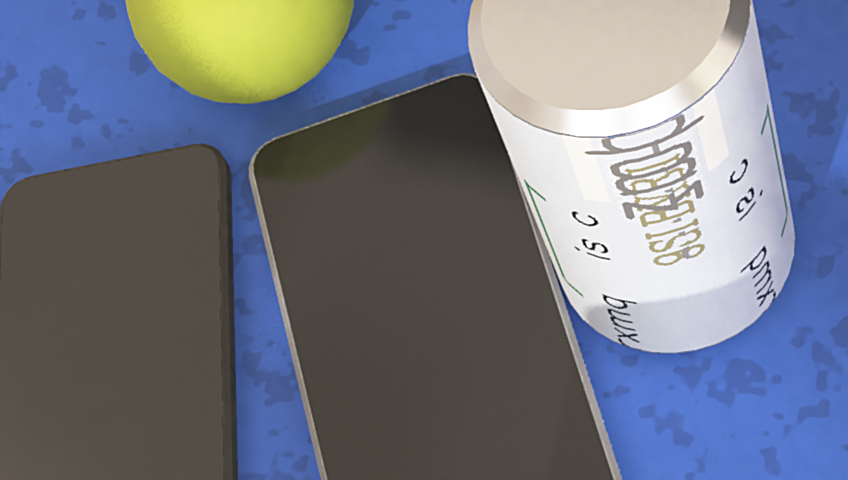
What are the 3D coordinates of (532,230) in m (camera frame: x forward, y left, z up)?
(0.582, -0.031, 0.003)

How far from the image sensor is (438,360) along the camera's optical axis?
1.868 feet

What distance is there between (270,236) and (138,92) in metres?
0.080

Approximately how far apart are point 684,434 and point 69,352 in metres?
0.181

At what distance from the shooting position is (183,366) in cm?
58.8

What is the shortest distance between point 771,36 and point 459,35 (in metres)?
0.095

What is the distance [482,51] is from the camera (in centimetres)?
47.6

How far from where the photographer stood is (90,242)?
2.025ft

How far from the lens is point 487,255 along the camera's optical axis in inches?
22.90

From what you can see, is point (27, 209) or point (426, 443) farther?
point (27, 209)

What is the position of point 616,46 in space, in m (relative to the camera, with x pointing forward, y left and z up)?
(0.467, -0.044, 0.044)

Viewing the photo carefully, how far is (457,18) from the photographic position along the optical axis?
2.081 feet

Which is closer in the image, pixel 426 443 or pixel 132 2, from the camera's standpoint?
pixel 426 443

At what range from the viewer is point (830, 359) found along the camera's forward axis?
55.0cm

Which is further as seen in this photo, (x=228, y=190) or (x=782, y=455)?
(x=228, y=190)

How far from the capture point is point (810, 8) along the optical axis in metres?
0.605

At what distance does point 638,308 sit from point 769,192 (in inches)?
1.82

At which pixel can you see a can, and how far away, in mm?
(644, 159), 471 mm
